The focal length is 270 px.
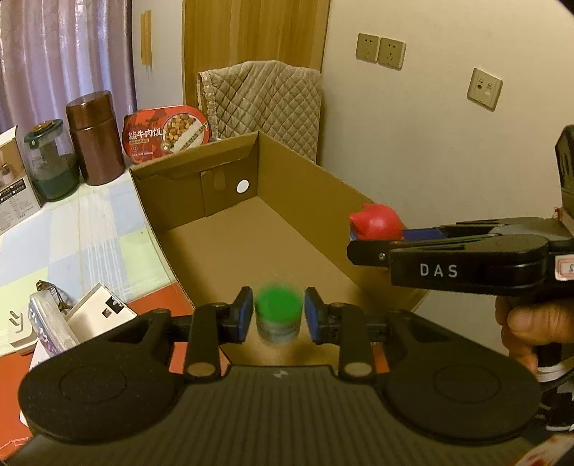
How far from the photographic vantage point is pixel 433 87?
1.896 ft

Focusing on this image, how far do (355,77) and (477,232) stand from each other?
2.588ft

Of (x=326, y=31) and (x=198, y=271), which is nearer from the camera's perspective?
(x=198, y=271)

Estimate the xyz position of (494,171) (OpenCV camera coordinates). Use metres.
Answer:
(0.567, -0.152, 0.532)

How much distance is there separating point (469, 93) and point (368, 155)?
41.4cm

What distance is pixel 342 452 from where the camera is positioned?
3.5 cm

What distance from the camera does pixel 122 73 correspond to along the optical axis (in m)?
1.029

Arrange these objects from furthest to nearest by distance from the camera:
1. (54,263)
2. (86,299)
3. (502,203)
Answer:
(502,203)
(54,263)
(86,299)

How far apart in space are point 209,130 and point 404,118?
0.558 meters

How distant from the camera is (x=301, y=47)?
28.90 inches

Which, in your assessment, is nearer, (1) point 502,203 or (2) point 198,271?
(2) point 198,271

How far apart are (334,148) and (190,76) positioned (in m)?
0.582

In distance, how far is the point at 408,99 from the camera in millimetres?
657

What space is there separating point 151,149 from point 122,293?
36.3 cm

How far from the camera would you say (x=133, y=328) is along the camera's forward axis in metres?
0.081

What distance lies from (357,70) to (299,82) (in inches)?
8.06

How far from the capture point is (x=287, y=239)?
42.4cm

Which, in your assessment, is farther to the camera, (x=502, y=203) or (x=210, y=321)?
(x=502, y=203)

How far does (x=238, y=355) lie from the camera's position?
0.914 feet

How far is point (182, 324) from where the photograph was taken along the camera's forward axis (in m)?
0.098

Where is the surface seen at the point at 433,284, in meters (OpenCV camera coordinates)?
(0.074, 0.027, 0.113)

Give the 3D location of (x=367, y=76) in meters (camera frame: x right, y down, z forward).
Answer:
(0.277, -0.486, 0.724)

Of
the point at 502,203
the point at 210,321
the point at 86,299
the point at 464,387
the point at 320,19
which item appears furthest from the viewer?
the point at 320,19
